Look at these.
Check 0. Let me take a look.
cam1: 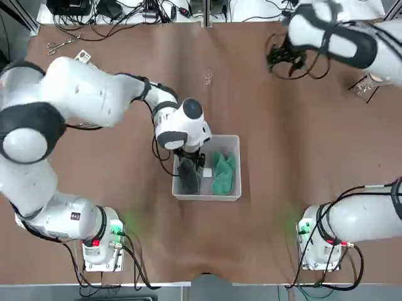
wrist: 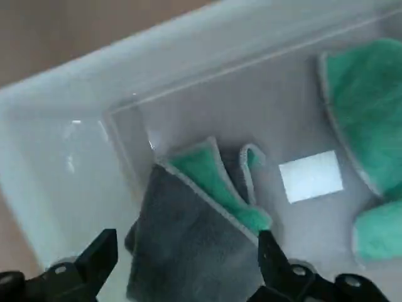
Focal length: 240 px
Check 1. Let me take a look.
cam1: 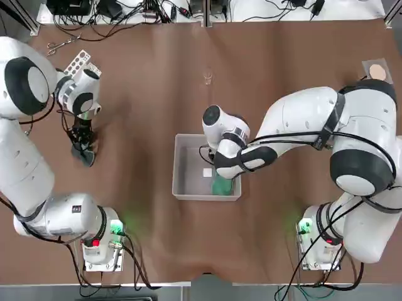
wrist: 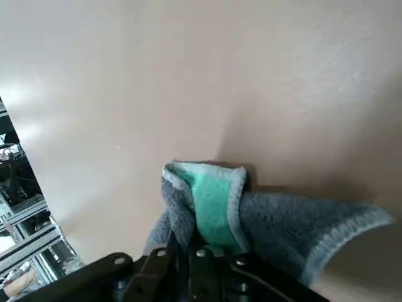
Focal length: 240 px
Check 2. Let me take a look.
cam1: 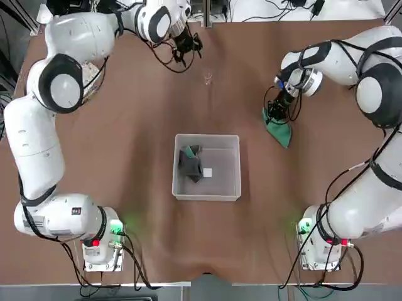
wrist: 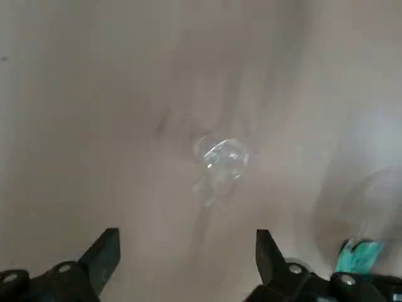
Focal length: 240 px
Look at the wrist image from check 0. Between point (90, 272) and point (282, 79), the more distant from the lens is point (282, 79).
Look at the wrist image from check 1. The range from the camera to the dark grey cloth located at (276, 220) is 10.6cm.
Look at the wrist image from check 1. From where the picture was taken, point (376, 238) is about 9.0cm away.
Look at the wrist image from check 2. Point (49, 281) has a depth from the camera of 9.1cm.
